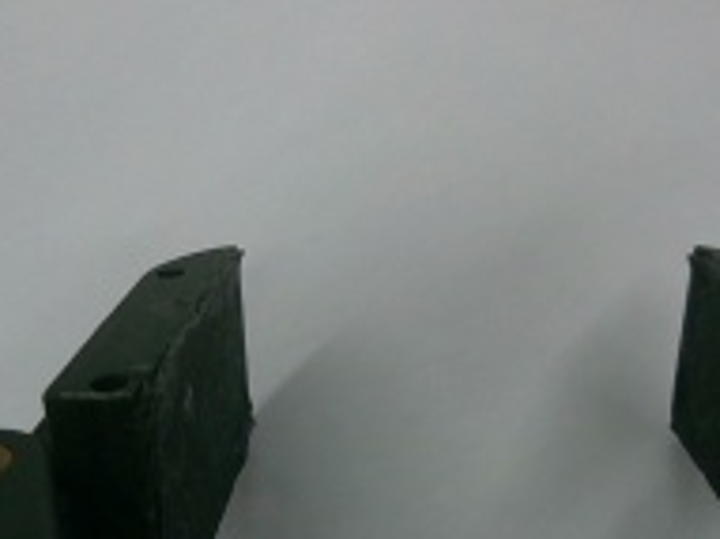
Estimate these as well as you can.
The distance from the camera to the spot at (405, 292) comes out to 11.8 cm.
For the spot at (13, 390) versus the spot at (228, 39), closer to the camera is the spot at (13, 390).
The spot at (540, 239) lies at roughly 12.2 cm from the camera.
